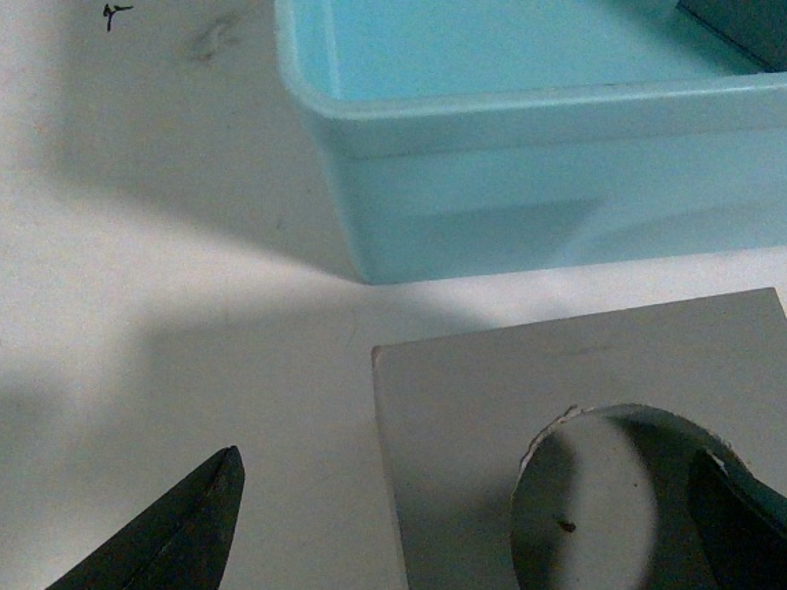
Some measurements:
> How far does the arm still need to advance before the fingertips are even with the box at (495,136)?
roughly 3.9 cm
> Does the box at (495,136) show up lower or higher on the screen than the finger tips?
higher
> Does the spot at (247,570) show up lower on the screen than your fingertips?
yes
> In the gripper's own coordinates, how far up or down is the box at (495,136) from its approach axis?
up by 4.9 cm
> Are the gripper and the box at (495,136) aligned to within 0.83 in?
no
